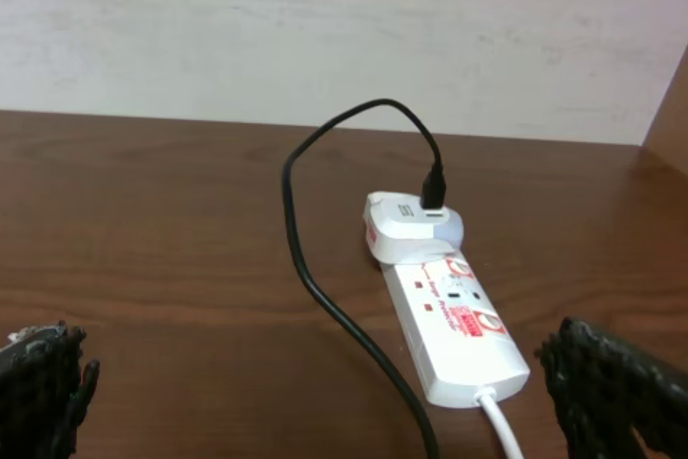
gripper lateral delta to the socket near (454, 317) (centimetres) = right 9.6
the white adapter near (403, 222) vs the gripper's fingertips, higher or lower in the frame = higher
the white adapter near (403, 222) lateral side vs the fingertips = right
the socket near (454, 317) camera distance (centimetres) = 30.4
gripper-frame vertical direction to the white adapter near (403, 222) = down
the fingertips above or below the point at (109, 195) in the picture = below
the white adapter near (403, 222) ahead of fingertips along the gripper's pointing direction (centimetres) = 23.4
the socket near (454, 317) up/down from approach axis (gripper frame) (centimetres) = down 12.6
